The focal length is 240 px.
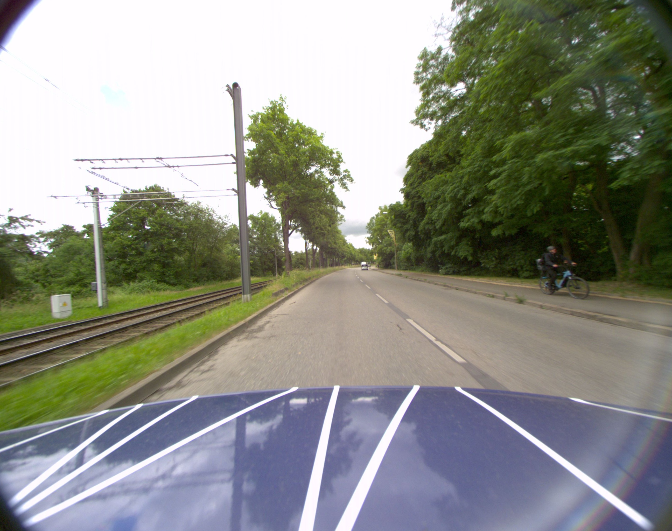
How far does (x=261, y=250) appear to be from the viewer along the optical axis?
50876mm

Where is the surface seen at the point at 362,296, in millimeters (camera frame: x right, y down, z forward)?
(1434, 1588, 13391)

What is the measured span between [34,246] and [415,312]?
2142 cm

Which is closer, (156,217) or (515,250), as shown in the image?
(515,250)

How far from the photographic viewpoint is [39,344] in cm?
866

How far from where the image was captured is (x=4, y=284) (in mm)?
13720

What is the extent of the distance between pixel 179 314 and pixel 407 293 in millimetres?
12228

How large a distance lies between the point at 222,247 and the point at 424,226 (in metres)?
27.1

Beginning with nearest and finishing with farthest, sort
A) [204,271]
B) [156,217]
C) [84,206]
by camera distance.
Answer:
[84,206]
[156,217]
[204,271]

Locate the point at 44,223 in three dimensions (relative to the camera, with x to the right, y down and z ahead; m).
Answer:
(-17.74, -2.67, 14.31)

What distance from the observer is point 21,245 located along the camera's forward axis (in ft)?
43.1

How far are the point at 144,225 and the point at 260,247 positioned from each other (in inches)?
1077

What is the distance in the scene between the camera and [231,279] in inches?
1484

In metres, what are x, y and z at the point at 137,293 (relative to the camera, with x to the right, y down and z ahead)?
(-17.15, 2.21, 20.21)

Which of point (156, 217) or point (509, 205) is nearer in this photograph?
point (509, 205)

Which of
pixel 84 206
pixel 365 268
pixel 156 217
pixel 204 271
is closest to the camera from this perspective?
pixel 84 206

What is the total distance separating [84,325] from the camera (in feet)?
35.6

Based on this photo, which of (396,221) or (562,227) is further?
(396,221)

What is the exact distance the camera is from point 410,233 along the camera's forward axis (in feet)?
86.7

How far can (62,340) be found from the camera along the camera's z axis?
342 inches

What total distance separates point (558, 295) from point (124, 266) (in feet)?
97.8

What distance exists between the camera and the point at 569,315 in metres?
6.59

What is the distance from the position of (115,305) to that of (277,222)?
45406 mm
